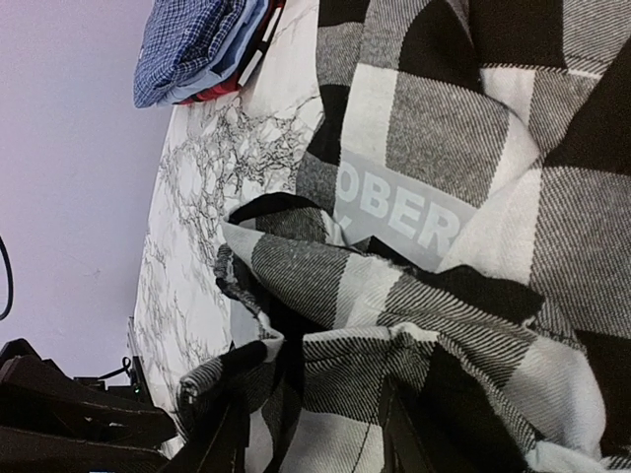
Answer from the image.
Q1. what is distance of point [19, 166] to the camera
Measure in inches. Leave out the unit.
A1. 17.6

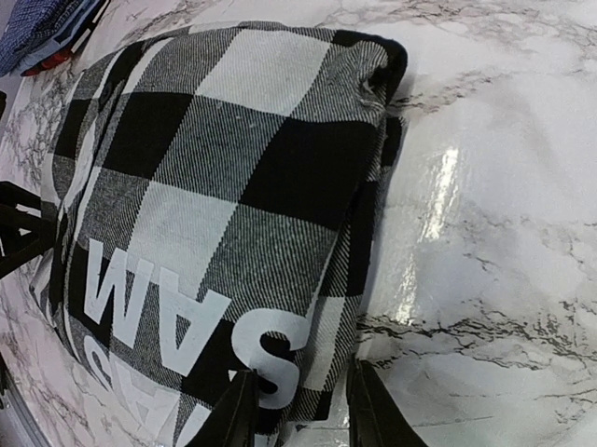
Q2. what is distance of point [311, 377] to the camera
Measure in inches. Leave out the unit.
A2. 4.0

